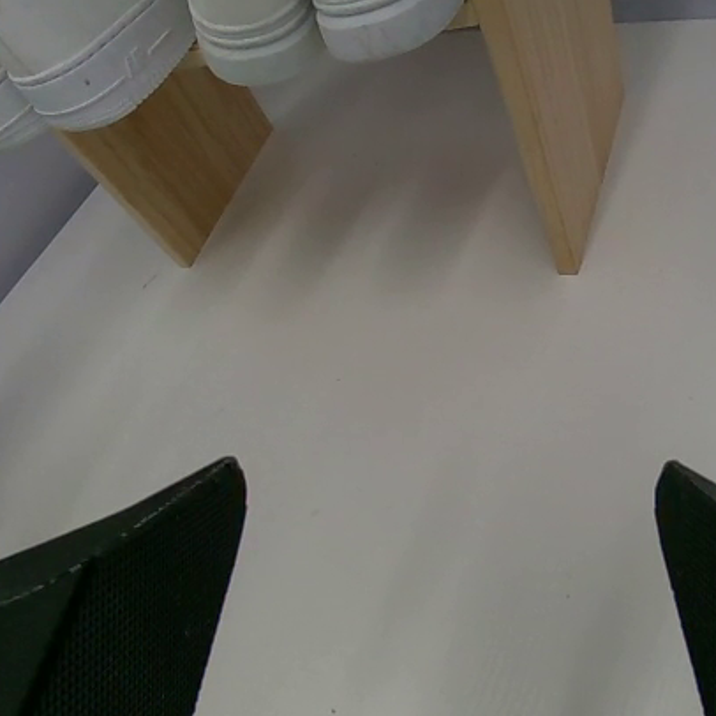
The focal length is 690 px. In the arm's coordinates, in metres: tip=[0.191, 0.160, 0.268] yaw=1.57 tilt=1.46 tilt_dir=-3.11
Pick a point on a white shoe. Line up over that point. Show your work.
White shoe: at (254, 16)
Where the gripper would land: (622, 692)
Offset right in the picture ≈ -0.106 m
Offset up in the picture ≈ 0.268 m
Picture right, in the arm's axes = (cos(yaw), sin(yaw)) = (cos(1.57), sin(1.57)) = (0.001, 1.000)
Picture up, in the arm's axes = (-sin(yaw), cos(yaw)) = (-1.000, 0.001)
Move = offset right × picture right + offset up × picture up = -0.106 × (0.001, 1.000) + 0.268 × (-1.000, 0.001) = (-0.268, -0.106) m
Goal = tip + move = (0.191, 0.160) + (-0.268, -0.106) = (-0.077, 0.054) m
Distance to move = √((-0.268)² + (-0.106)²) = 0.288 m
Already lined up (within 0.02 m)? 0.288 ≥ 0.02, so no
